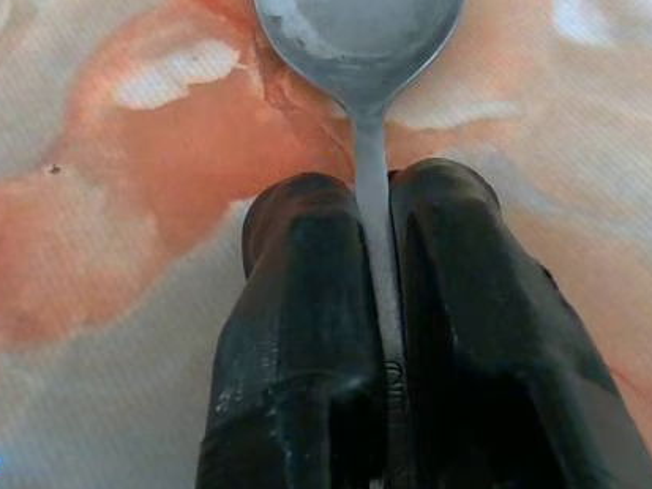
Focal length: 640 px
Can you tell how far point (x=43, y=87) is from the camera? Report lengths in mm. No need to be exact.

~137 mm.

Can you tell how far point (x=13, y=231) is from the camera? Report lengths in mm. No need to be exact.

~118 mm.

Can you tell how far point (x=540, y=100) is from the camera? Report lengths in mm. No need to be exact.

~125 mm.

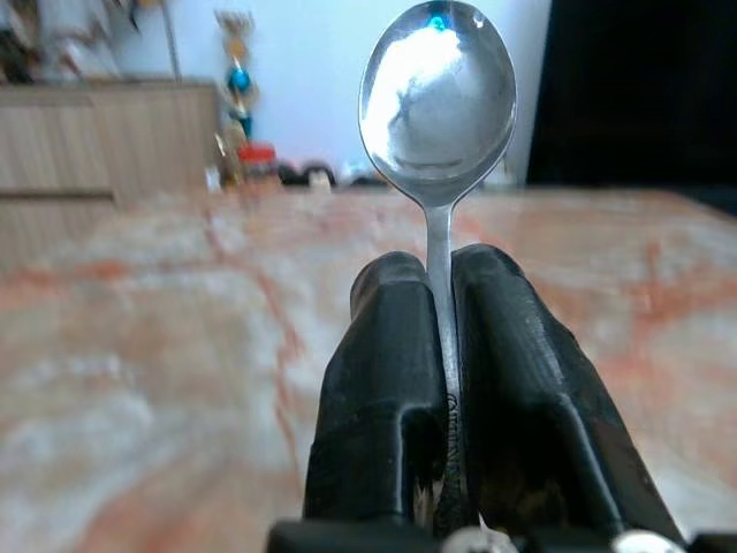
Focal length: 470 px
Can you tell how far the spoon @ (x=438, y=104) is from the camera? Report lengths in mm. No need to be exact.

~118 mm.

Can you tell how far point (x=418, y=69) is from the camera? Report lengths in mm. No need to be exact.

~119 mm.

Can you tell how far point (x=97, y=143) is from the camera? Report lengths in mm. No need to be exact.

~811 mm.

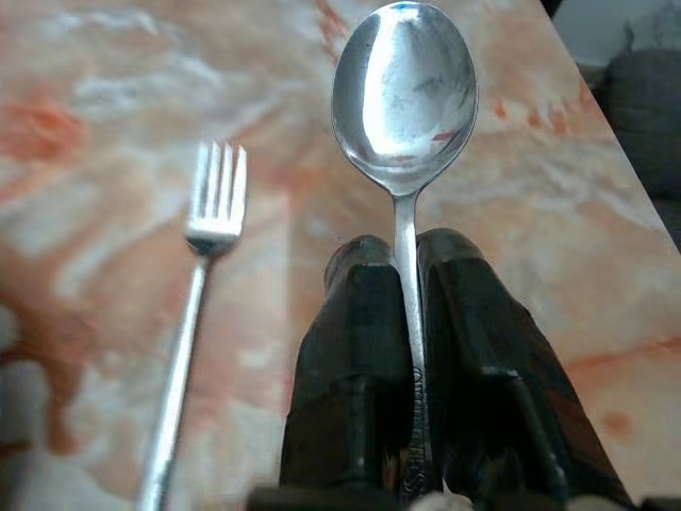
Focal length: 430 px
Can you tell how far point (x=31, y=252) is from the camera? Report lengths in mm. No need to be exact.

~178 mm.

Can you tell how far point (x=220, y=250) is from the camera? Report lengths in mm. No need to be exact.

~190 mm.

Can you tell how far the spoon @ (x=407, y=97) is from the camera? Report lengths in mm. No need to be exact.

~118 mm.

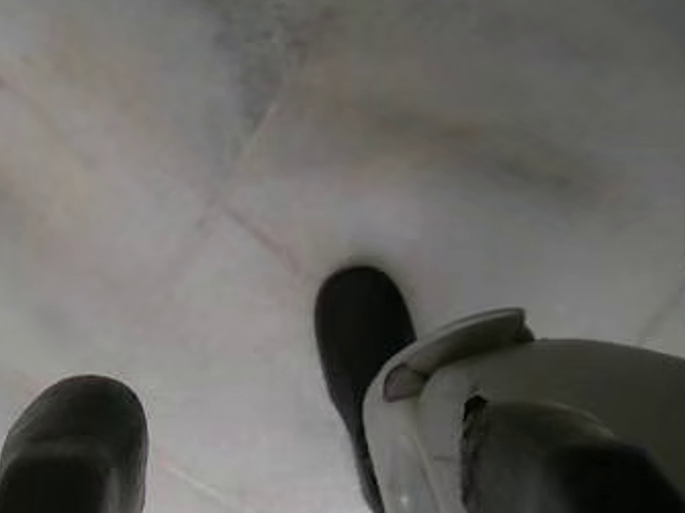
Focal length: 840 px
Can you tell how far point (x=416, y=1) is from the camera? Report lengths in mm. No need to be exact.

~626 mm.

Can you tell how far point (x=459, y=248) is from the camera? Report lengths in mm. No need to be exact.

~638 mm.

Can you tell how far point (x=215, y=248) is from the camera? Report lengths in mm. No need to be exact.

~624 mm.

